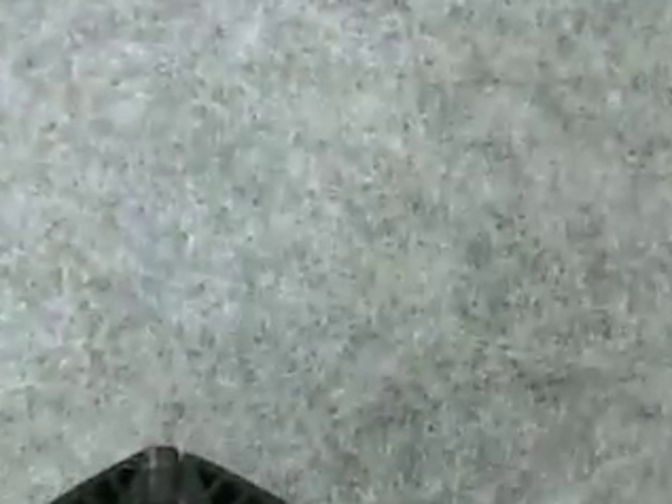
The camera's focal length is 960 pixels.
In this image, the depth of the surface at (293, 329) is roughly 142 millimeters.
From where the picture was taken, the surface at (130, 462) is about 119 millimeters away.
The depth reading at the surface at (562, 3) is 164 millimeters.
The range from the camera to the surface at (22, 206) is 140 millimeters.
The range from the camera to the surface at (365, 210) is 149 millimeters.
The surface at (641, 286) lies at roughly 153 millimeters from the camera.
